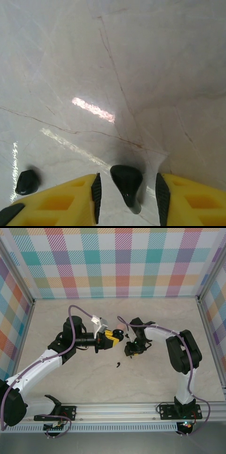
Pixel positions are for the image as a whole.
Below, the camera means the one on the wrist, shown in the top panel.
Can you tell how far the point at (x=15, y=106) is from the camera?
11.6 centimeters
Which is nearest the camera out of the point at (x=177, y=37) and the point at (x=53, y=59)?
the point at (x=177, y=37)
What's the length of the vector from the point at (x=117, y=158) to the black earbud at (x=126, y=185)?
1.4 centimeters
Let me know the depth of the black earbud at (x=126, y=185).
8.9 centimeters
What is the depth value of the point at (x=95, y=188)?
8.3 centimeters
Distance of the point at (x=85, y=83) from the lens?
8.7 centimeters
